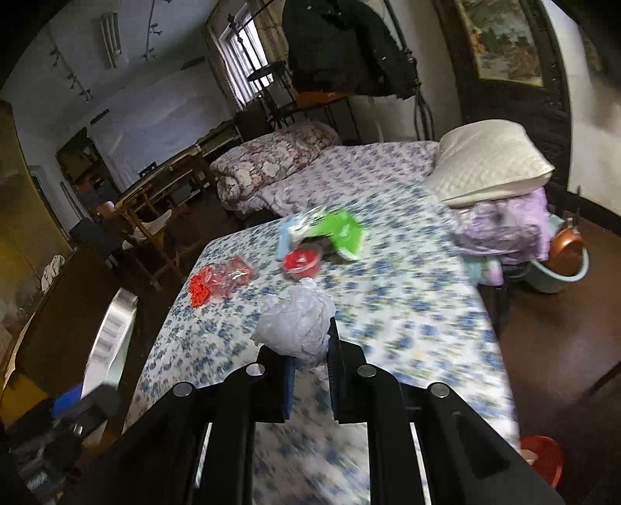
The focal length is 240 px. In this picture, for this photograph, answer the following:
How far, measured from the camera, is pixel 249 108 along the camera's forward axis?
253.9 centimetres

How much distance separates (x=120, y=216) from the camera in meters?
1.241

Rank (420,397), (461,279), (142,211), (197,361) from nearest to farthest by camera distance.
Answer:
(420,397) < (461,279) < (197,361) < (142,211)

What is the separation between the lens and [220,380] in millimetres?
248

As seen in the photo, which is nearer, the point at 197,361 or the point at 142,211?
the point at 197,361

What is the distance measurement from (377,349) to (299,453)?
12.5 cm

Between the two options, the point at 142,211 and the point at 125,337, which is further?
the point at 142,211

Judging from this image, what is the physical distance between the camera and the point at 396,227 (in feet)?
1.130

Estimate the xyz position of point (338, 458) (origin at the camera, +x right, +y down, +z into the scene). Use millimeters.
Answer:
(22, 163, 151)

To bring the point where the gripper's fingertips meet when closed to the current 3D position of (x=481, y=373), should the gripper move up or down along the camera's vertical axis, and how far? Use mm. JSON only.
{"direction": "down", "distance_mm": 60}

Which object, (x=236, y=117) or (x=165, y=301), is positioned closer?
(x=165, y=301)

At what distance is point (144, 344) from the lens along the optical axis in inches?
41.80

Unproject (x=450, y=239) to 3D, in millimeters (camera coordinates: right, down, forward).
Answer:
(192, -35, 293)

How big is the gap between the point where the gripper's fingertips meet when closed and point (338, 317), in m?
0.139

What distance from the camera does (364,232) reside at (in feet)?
1.198

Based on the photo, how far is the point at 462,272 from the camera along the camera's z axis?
0.242m

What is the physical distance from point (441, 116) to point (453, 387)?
1401mm

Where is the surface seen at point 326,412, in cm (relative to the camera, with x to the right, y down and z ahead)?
(1.4, 13.4, 18.7)

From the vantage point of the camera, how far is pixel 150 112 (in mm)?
2137

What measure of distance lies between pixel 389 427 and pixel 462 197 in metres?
0.559

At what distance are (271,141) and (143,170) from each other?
2.068m

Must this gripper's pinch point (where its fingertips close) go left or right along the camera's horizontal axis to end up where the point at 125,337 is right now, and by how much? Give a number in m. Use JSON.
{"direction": "left", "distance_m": 0.098}

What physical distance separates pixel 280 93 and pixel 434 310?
7.766 ft

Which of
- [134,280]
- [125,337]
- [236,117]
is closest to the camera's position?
[125,337]

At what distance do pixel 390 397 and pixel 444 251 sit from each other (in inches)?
10.42

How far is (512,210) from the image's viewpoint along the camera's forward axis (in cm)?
34.8

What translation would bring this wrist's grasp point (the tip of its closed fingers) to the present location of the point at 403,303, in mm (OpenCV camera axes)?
(98, 6, 116)
